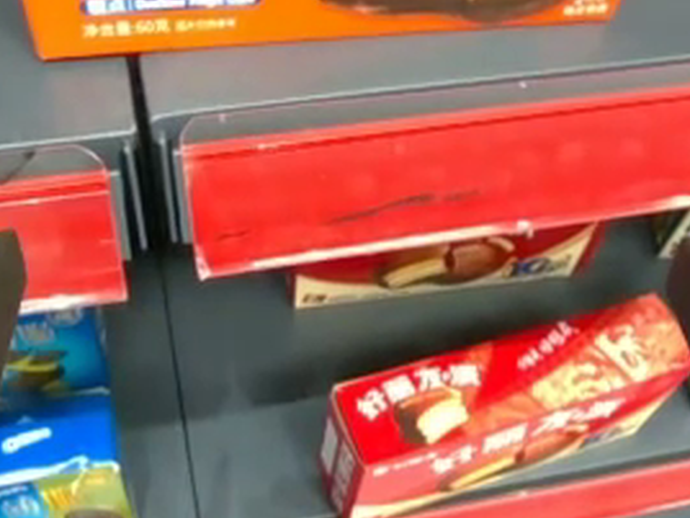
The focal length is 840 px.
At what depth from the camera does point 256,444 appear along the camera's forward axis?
62.0 centimetres

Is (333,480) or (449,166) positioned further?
(333,480)

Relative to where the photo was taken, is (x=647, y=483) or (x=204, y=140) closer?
(x=204, y=140)

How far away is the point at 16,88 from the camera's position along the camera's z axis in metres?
0.244

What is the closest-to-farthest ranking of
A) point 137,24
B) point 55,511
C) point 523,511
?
point 137,24 → point 55,511 → point 523,511

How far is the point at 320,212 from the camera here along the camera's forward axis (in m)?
0.262

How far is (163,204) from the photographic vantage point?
260 mm

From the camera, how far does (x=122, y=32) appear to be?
0.820 ft

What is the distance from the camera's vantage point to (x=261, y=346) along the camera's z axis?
0.663m

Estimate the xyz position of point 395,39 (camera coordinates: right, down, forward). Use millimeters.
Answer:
(15, -70, 271)

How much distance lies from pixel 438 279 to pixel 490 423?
0.611 feet

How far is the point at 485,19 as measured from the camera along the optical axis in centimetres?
27.4

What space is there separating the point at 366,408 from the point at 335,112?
0.309 meters

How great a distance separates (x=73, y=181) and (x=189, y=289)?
17.68 inches

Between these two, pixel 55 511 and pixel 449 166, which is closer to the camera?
pixel 449 166

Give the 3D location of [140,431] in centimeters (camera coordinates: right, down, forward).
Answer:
(-15.4, 13.0, 61.6)

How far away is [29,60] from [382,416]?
13.53 inches

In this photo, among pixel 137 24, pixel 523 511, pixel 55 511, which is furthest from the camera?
pixel 523 511

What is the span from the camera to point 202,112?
9.72 inches

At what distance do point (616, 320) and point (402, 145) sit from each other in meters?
0.369

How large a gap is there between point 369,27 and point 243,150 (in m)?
0.060

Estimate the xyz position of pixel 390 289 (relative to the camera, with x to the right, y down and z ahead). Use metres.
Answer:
(0.036, 0.026, 0.694)

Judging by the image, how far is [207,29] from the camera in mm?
256
